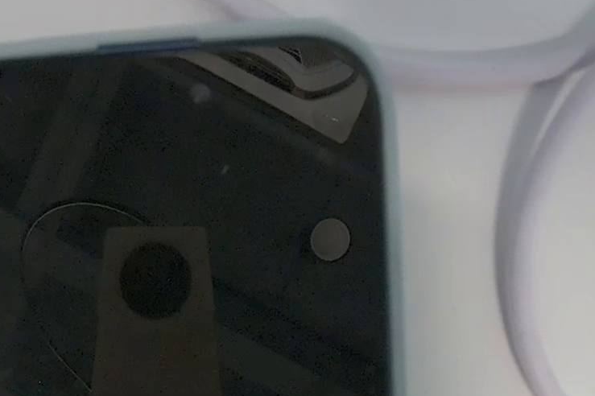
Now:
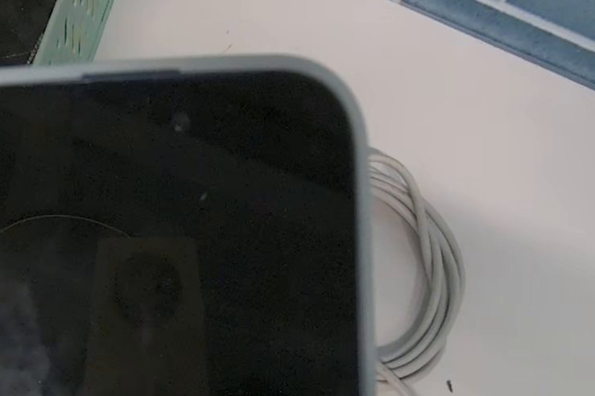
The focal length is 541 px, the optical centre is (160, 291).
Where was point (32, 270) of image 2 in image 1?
moved
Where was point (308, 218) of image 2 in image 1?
moved
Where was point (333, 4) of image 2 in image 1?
out of view
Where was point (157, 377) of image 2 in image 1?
moved
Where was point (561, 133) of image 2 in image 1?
out of view
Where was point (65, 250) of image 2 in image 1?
moved
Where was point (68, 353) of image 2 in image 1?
moved
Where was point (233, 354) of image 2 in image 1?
moved
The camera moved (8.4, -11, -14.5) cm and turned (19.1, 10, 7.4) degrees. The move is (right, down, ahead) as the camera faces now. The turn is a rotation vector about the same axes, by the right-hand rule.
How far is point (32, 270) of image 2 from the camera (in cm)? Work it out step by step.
Match in image 1: it moved, so can't triangulate
Depth ≈ 8.0 cm
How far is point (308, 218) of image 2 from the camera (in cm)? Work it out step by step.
Match in image 1: it moved, so can't triangulate
Depth ≈ 8.0 cm
